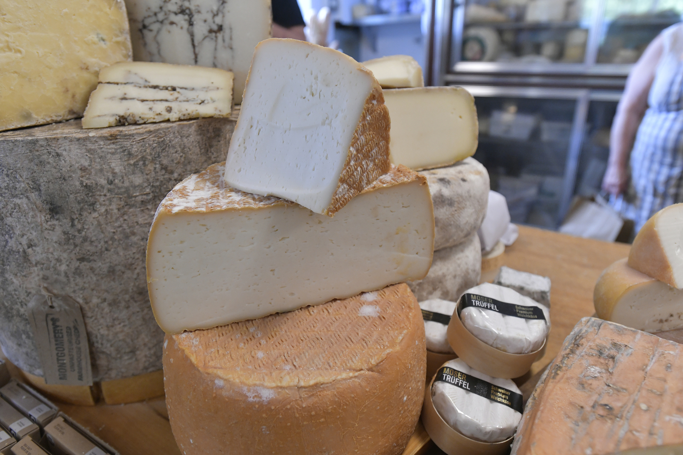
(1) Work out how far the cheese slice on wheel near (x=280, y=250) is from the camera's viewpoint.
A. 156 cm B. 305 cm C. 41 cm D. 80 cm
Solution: C
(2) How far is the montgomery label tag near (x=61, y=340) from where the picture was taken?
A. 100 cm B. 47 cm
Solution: B
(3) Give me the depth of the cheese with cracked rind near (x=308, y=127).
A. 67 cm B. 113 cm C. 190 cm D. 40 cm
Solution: D
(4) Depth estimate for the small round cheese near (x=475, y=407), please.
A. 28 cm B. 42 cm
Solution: B
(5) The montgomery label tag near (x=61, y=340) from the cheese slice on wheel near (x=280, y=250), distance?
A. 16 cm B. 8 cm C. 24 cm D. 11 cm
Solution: C
